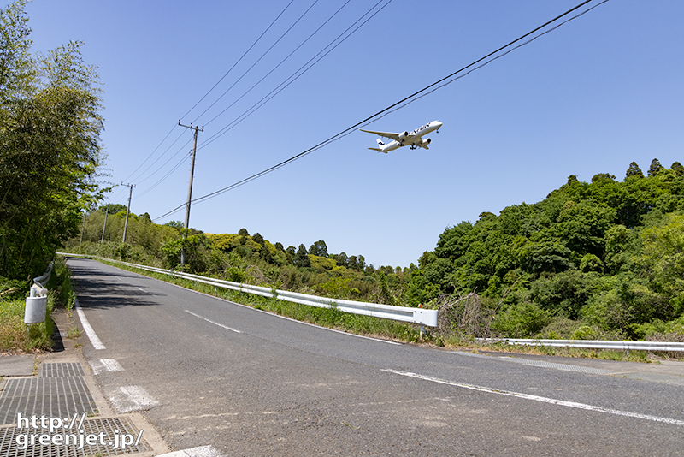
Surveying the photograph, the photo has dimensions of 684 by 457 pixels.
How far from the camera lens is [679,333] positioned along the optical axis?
1177cm

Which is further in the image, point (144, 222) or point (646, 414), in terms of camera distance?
point (144, 222)

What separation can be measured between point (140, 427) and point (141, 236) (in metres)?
63.3

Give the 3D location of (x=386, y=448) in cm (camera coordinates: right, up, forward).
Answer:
(35, -169, 300)

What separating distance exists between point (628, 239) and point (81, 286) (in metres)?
56.5

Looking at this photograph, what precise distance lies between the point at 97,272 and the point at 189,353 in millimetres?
27103

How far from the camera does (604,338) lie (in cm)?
2025

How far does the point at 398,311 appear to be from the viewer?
9.51 m

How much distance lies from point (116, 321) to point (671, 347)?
13861 mm

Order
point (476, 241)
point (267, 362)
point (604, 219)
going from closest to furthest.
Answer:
point (267, 362)
point (604, 219)
point (476, 241)

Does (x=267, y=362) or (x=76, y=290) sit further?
(x=76, y=290)

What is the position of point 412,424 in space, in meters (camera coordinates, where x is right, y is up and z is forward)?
(0.63, -1.76, 3.49)

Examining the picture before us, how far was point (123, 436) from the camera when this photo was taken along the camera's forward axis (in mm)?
3281

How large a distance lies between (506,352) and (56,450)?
316 inches

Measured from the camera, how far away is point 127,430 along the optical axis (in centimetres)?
340

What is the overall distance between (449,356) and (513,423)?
3817 mm

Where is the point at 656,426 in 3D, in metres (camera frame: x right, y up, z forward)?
(2.76, -1.74, 3.42)

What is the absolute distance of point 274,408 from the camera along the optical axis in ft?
12.9

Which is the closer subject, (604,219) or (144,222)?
(604,219)

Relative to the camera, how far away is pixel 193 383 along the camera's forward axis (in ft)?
16.0

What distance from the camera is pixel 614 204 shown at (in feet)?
205

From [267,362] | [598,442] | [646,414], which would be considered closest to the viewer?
[598,442]

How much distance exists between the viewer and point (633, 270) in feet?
135
